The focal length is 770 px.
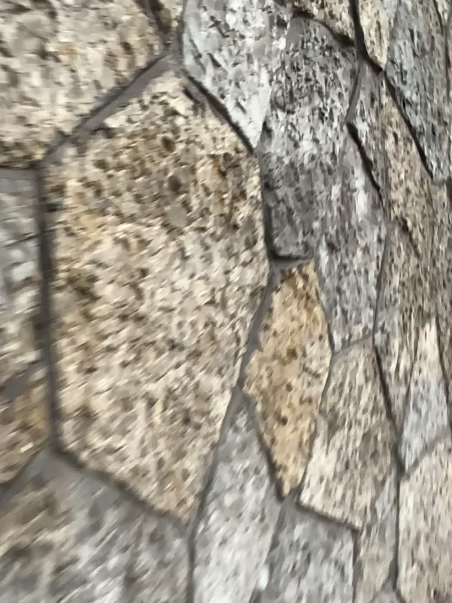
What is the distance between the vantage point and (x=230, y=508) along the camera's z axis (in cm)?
125

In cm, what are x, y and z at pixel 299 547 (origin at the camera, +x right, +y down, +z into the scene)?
(14, 47, 148)

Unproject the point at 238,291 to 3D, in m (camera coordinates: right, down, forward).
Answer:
(0.02, -0.02, 1.24)

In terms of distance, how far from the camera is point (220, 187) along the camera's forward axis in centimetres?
119

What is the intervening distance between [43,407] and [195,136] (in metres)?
0.47

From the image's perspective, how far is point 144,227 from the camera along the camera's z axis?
102 cm

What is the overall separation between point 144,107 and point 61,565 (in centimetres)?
58

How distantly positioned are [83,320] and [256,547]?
24.3 inches

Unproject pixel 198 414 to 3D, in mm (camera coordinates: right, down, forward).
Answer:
(-41, 169, 1155)

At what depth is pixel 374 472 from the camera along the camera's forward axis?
1.82 meters

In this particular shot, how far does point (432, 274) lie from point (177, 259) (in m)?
1.23

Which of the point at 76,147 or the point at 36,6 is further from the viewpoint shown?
the point at 76,147

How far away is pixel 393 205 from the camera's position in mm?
1881

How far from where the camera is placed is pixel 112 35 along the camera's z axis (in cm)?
95

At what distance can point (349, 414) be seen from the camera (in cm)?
168

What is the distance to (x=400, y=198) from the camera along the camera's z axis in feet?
6.31

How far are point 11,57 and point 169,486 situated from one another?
2.02ft

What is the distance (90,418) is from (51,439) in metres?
0.07

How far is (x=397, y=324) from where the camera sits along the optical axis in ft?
6.28
